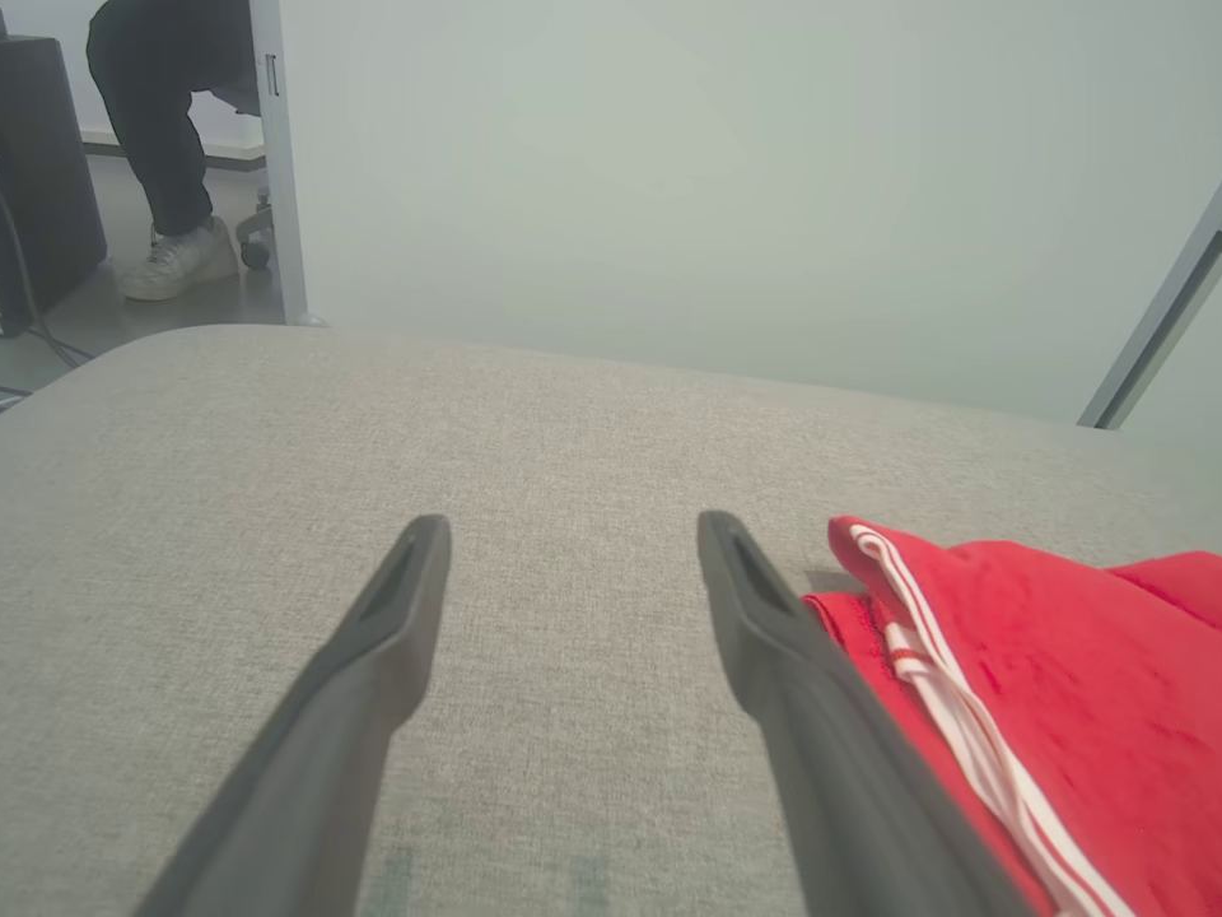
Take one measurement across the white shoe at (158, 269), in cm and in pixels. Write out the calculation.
Actual span ≈ 25.7 cm
Endpoints: (118, 284), (230, 243)
Apparent span = √((230 − 118)² + (284 − 243)²) = 119 px
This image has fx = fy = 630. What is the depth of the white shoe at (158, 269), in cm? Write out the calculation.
Distance = focal length × actual span / apparent span = 630 × 25.7 / 119 = 136.1 cm
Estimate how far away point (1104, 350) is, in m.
0.694
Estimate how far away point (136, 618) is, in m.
0.205
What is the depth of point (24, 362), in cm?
98.0
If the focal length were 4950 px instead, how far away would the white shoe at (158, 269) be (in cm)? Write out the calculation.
Distance = focal length × actual span / apparent span = 4950 × 25.7 / 119 = 1069.0 cm
